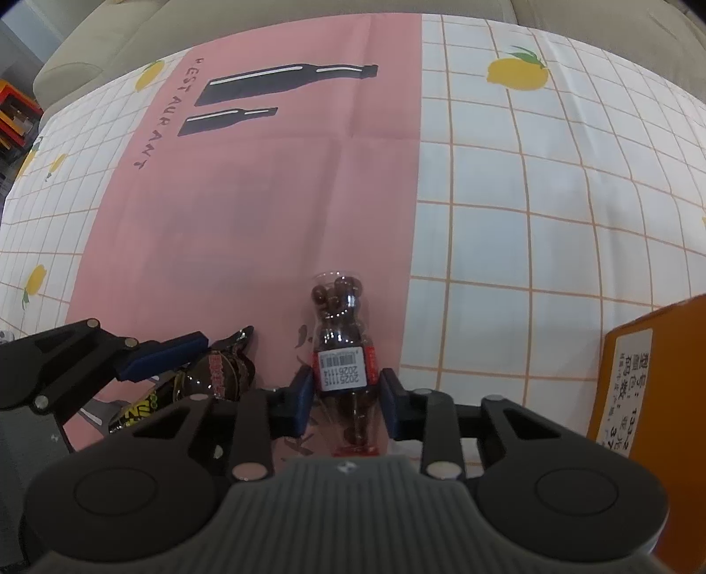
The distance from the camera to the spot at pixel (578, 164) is 6.9 inches.
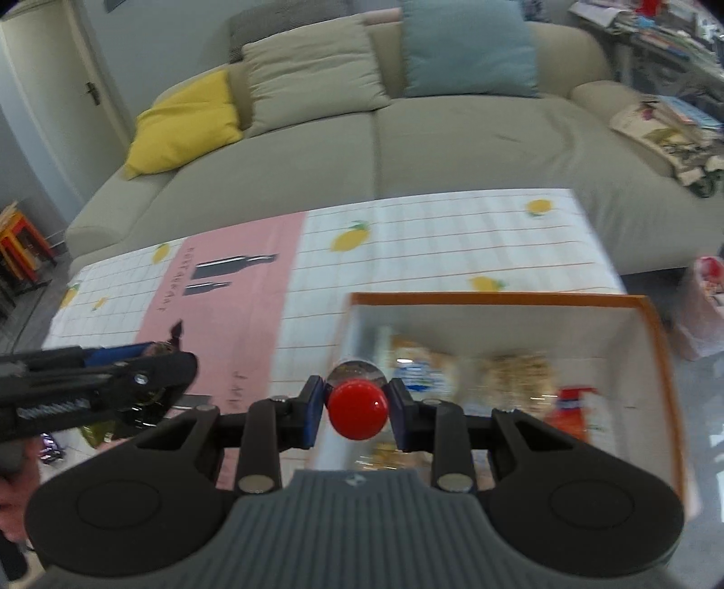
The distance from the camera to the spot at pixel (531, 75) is 30.5 inches.
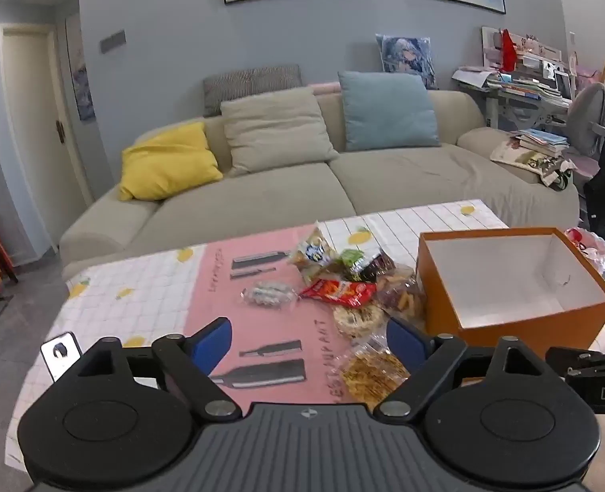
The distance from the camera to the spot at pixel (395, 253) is 23.9 inches.
